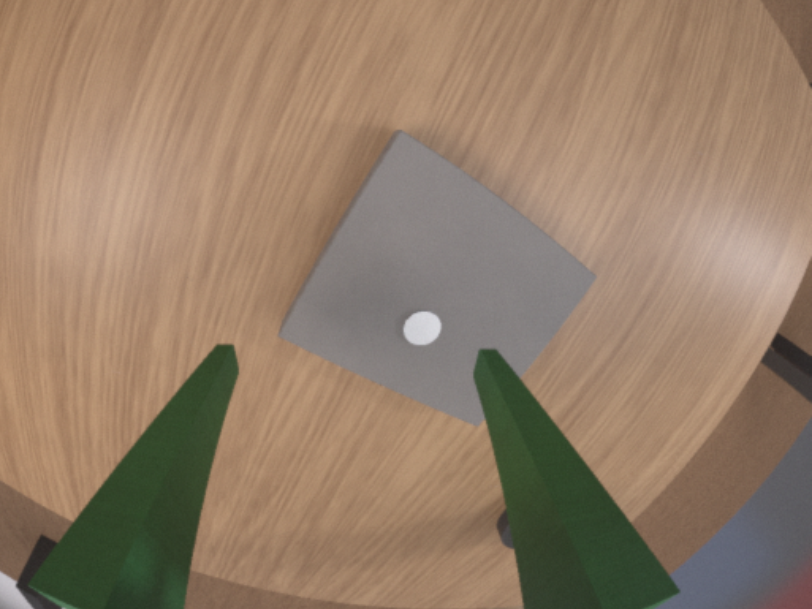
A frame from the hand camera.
Input: Give me the side offset to pixel (561,269), measured from the fingertips.
Output: Close to 11.4 cm to the right.
Input: How far off are the gripper fingertips from the coin?
Output: About 6.0 cm.
Input: is it lined up with the box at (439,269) within 3 cm or not
Return a boolean.
Output: False
Input: Is the robot's tool lined up with pixel (159,192), allowing 5 cm of error? Return a boolean.
Output: False
Input: In the direction the gripper is pointing, how far off is the box?
Output: Close to 5.3 cm.
